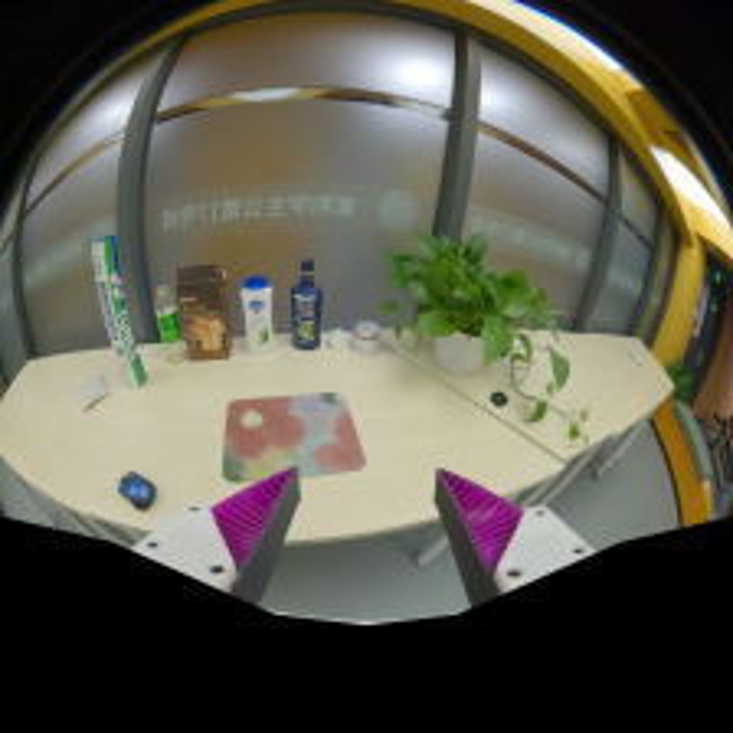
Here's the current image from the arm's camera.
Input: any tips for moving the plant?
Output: Grip the pot, avoid the trailing vines
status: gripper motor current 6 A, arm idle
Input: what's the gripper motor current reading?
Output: The gripper motor current is 6 A.
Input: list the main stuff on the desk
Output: Potted plant, bottles, brown box, tall tube, small jar, mouse, mouse pad
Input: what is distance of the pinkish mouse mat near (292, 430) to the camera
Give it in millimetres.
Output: 529 millimeters
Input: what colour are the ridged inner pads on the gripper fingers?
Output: Purple / magenta
